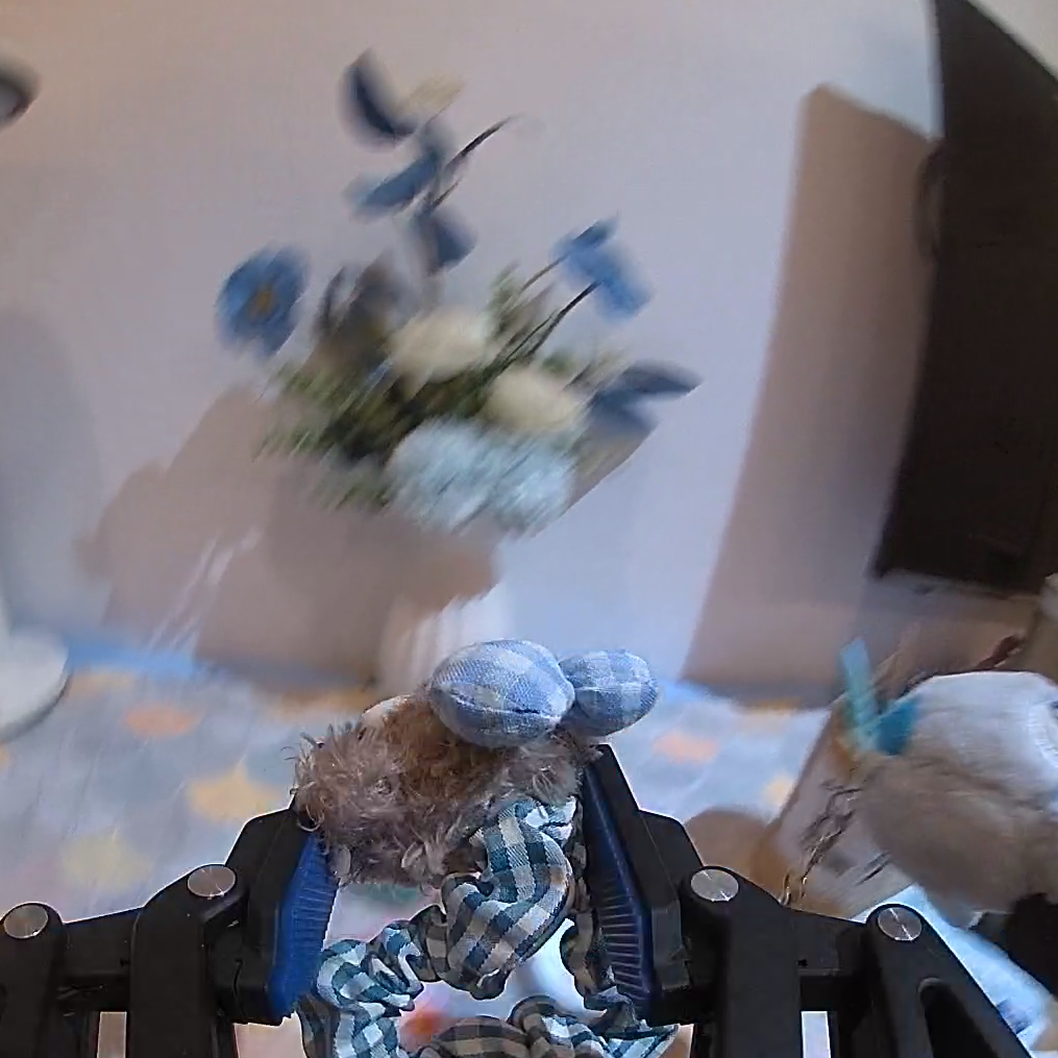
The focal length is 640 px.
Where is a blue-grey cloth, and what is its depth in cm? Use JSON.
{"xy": [613, 683], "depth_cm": 9.8}
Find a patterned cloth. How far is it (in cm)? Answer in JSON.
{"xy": [492, 918], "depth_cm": 9.0}
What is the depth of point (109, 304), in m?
0.383
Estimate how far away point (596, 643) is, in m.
0.536
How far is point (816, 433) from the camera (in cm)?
47.1
